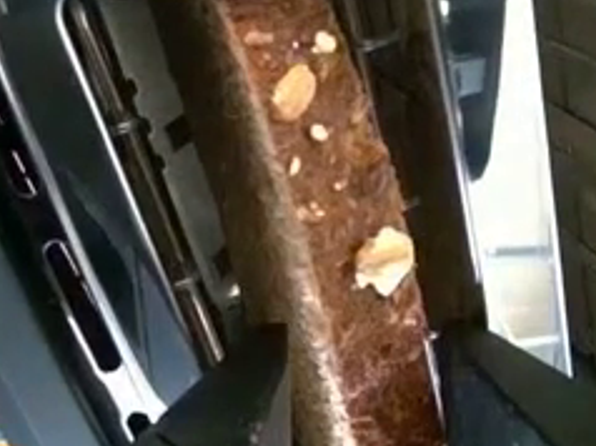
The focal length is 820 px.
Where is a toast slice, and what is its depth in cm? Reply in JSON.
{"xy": [329, 259], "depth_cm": 8.9}
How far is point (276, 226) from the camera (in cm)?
8.8
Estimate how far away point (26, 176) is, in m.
0.09
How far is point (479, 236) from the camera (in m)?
0.10
